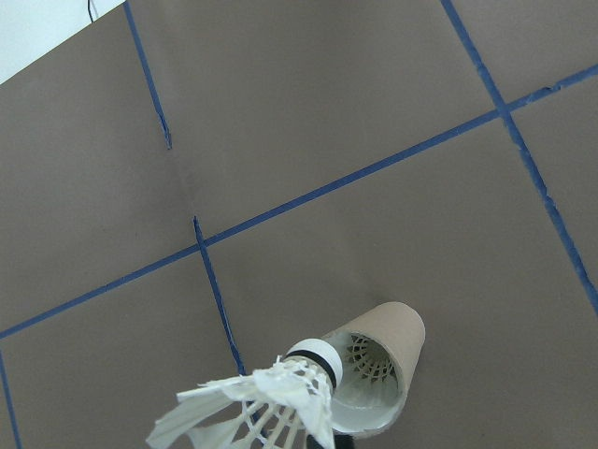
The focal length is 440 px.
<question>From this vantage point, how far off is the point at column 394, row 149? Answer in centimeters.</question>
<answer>approximately 51.1 centimeters</answer>
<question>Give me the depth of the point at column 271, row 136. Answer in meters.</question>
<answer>approximately 0.565 meters</answer>
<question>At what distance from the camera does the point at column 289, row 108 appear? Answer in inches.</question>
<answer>approximately 22.0 inches</answer>
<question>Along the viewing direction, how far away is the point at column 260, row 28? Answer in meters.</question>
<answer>approximately 0.583 meters</answer>
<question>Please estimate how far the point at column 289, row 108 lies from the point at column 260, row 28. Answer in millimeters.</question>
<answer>approximately 123 millimeters</answer>
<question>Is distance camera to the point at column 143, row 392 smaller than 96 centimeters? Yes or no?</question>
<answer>yes</answer>
